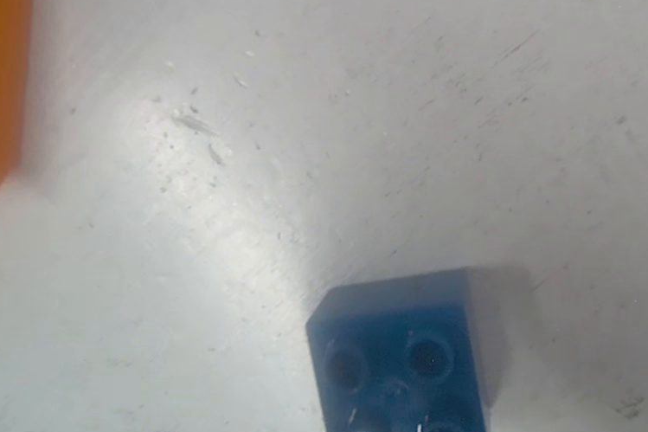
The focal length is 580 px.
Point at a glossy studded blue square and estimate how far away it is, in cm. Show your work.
Position in the image: (389, 333)
Opposite edges: (318, 387), (476, 368)
Size in pixels = √((476 - 318)² + (387 - 368)²) = 159 px
Real size ≈ 3.0 cm
Distance = focal length · real size / size in pixels = 580 · 3.0 / 159 = 10.9 cm
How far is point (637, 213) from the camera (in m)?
0.117
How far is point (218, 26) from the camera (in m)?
0.125
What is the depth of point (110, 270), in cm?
13.5
